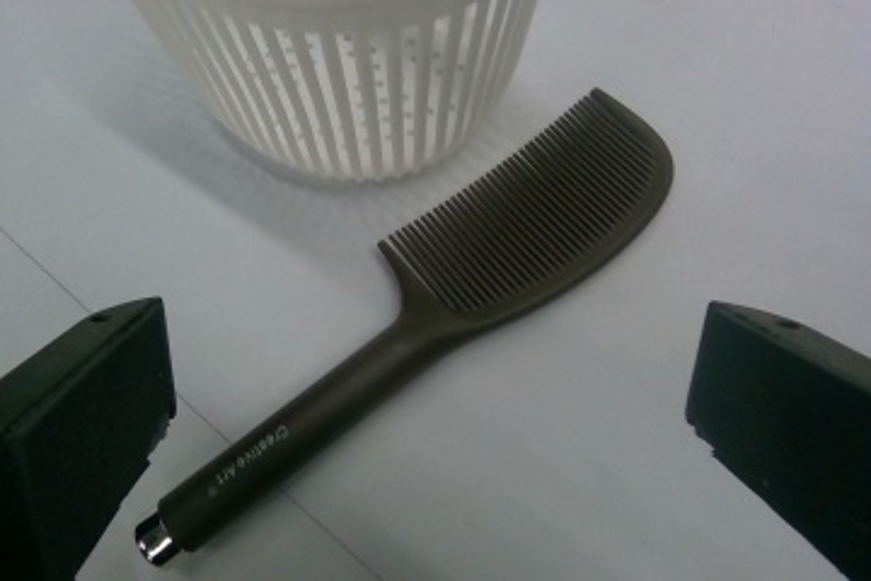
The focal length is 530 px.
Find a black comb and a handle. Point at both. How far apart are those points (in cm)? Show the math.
Black comb: at (516, 238), depth ~ 17.9 cm
Handle: at (289, 439), depth ~ 15.7 cm
Gap in the image plane ~ 9.6 cm
Depth gap = 17.9 - 15.7 = 2.2 cm
Straight-line distance = sqrt(gap in the image plane**2 + depth gap**2) = sqrt(9.6**2 + 2.2**2) = 9.8 cm
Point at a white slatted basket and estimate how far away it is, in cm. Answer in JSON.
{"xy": [352, 85], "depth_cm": 13.7}
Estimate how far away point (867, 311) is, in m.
0.170
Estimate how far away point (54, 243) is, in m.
0.200
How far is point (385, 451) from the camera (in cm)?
17.0
